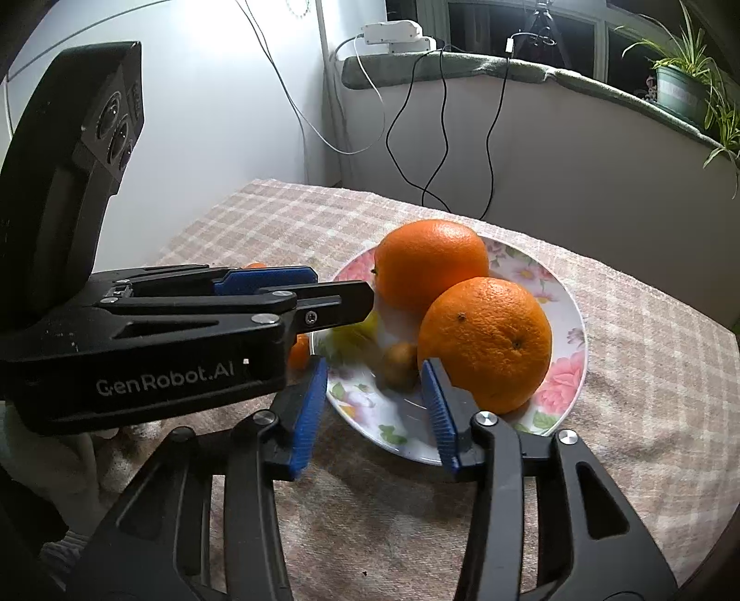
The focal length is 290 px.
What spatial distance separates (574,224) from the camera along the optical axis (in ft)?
1.478

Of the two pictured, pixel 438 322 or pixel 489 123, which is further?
pixel 489 123

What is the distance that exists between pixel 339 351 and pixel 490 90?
0.494m

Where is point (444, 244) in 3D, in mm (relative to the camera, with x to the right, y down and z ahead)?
(42, -28, 161)

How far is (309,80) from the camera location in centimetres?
48.2

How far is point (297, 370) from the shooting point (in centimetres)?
18.5

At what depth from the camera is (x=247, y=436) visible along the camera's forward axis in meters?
0.066

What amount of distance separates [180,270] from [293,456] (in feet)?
0.377

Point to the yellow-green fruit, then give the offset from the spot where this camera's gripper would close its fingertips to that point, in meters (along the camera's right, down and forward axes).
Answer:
(356, 335), offset (-0.010, -0.011, 0.039)

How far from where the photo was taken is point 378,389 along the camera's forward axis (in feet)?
0.510

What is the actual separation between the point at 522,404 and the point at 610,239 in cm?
51.5

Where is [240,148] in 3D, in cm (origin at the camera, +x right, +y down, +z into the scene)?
(-23.6, -26.0, 42.8)

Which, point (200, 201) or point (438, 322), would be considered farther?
point (200, 201)

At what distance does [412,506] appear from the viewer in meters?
0.116

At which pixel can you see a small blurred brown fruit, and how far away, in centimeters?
[400,365], 15.4 centimeters

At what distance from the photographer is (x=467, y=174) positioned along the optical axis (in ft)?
1.687

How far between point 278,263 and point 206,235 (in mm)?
154

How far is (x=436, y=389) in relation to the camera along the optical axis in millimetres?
94

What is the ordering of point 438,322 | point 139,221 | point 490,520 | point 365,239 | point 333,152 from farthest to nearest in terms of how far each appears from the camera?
point 333,152
point 139,221
point 365,239
point 438,322
point 490,520
